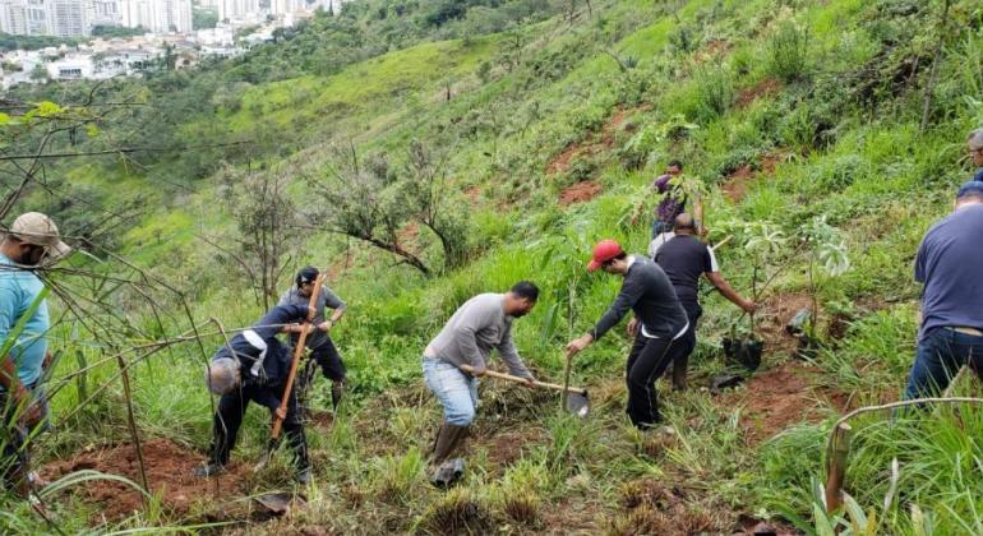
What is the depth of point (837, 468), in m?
2.830
